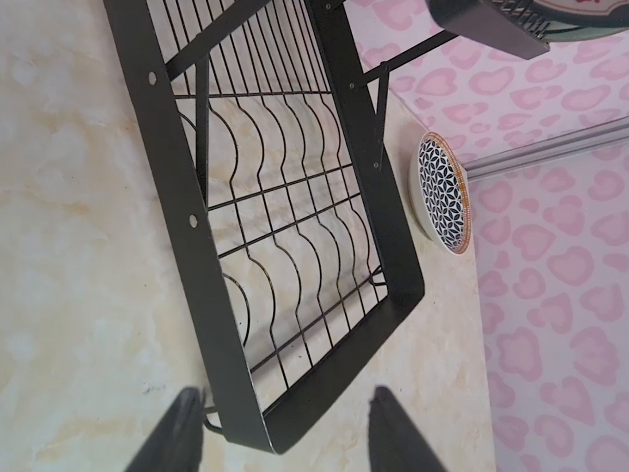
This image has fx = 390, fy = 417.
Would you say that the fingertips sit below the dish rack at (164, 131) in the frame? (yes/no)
Yes.
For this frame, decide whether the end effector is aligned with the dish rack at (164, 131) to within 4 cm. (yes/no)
No.
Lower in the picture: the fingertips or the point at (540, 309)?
The fingertips.
